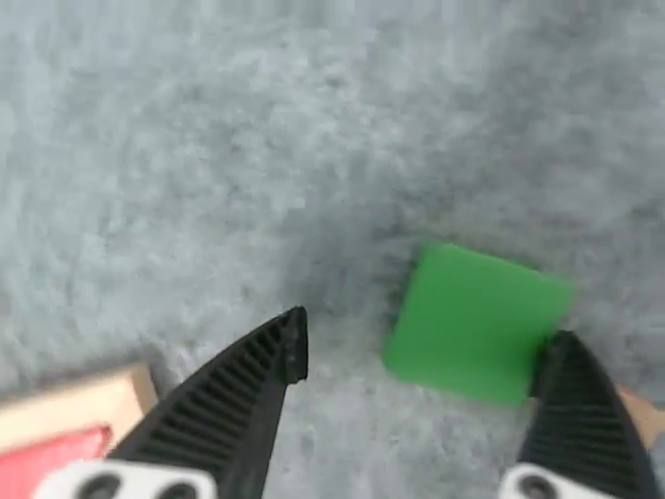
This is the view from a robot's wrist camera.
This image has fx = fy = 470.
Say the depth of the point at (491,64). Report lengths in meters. Roughly 0.113 meters from the viewpoint.
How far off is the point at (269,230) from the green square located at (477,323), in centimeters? Roughly 5.7 centimeters in a straight line.
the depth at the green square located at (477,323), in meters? Approximately 0.116 meters.
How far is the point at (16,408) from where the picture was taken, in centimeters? 12.5 centimeters or so.
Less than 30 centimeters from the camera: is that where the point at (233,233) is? yep
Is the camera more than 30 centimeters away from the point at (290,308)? nope
